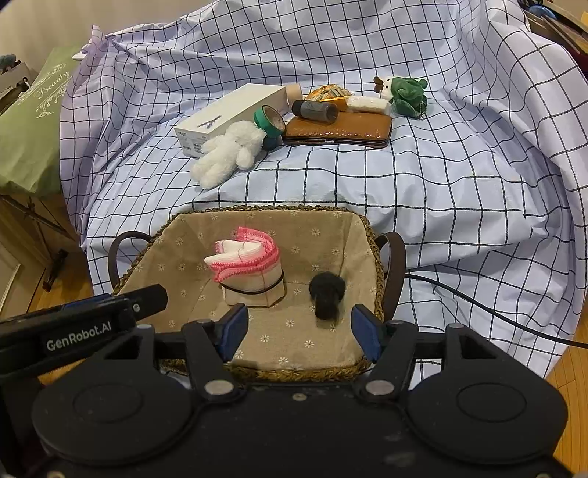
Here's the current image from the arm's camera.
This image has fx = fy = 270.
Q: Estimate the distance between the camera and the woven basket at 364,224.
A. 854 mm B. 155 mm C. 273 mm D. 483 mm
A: C
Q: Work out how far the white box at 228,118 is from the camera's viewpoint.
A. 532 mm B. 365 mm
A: B
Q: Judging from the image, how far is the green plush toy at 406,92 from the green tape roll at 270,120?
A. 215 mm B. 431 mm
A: A
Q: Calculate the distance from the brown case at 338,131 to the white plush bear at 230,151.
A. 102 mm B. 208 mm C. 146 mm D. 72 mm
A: C
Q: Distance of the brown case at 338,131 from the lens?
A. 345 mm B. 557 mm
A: A
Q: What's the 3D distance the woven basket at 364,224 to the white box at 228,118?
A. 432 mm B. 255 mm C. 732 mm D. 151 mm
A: B
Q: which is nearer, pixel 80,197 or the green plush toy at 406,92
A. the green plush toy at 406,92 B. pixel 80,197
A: A
